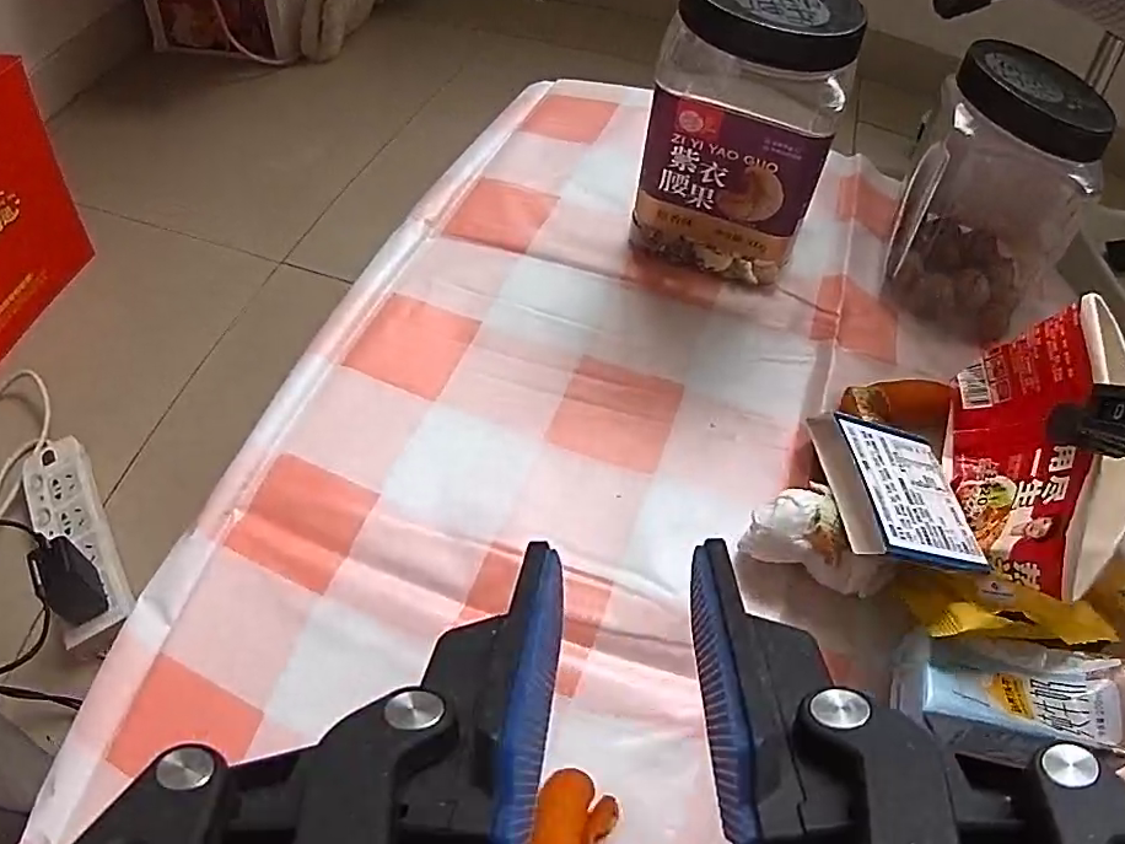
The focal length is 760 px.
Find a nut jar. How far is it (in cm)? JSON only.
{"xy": [1000, 197], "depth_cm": 35.8}
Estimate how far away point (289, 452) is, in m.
0.334
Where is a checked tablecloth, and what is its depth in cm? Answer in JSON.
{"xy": [447, 430], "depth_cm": 35.4}
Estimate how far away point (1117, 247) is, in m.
0.929
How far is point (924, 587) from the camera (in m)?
0.299
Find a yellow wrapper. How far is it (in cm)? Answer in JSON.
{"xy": [1000, 614], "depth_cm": 28.4}
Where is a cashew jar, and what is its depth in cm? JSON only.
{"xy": [742, 135], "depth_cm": 35.6}
